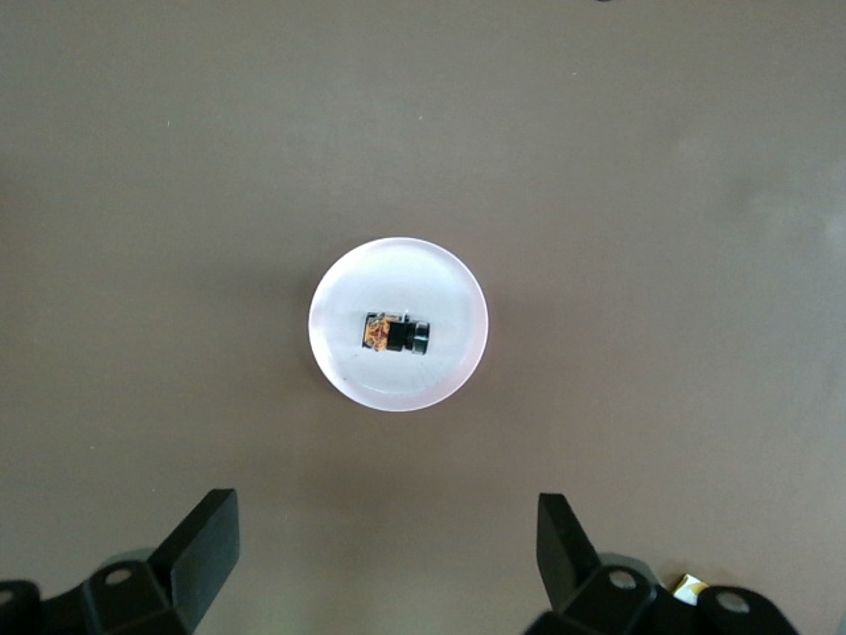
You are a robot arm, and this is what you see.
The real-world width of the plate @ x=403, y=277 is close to 0.184 m.
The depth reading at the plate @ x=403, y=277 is 0.527 m.
